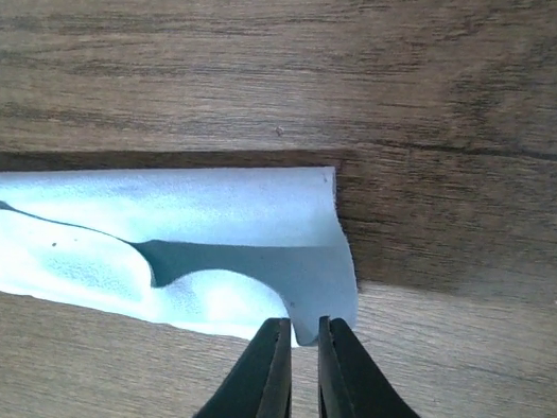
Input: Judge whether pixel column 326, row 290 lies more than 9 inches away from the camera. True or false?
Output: false
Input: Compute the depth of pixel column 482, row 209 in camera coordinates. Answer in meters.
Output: 0.095 meters
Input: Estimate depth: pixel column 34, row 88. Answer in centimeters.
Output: 11.9 centimeters
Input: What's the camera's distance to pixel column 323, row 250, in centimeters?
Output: 10.4 centimeters
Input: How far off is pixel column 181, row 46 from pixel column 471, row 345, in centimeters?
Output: 10.8 centimeters
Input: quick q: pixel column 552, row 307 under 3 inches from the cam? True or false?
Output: false
